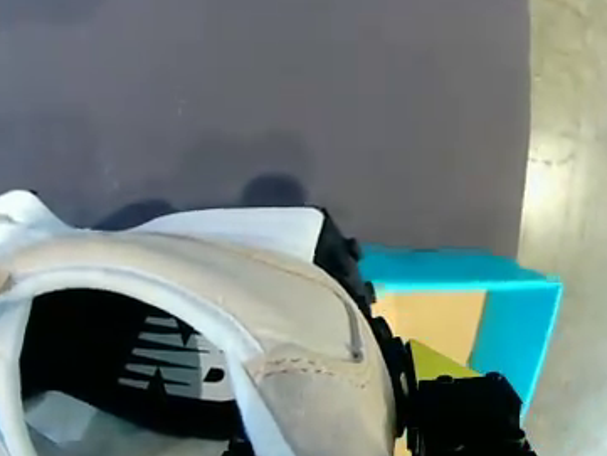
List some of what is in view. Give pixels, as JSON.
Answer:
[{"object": "dark insole", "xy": [165, 362]}]

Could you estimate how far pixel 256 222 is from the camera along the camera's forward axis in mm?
123

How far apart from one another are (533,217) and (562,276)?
1.281 feet

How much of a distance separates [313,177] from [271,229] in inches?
11.06

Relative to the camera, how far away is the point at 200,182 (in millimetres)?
386

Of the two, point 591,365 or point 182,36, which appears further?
point 591,365

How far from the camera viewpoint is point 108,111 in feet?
1.184

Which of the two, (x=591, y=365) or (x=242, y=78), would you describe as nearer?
(x=242, y=78)

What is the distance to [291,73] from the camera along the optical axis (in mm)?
372

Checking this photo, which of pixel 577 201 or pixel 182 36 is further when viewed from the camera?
pixel 577 201

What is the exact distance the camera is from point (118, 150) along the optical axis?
37.1 centimetres

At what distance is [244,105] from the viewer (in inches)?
14.73

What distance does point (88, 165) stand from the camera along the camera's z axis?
37.0cm

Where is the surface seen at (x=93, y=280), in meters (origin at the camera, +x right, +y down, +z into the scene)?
(-0.057, 0.014, 0.082)

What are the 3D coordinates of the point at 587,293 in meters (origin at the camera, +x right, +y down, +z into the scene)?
(1.468, 0.378, 1.403)

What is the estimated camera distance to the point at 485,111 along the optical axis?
1.299ft

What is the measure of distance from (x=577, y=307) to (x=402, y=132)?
1.730m

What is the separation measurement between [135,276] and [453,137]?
409mm
